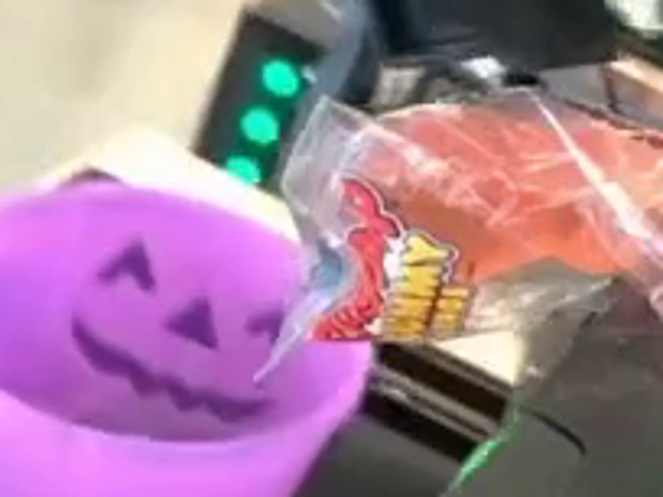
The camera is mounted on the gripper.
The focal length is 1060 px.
The depth of the red wrapped candy seen at (560, 225) is 4.0 in.
The distance separating the spot at (209, 472) and the spot at (69, 368) is roughly 7.1 in.
The distance from the camera to the spot at (69, 368) comes out to 22.3 in.
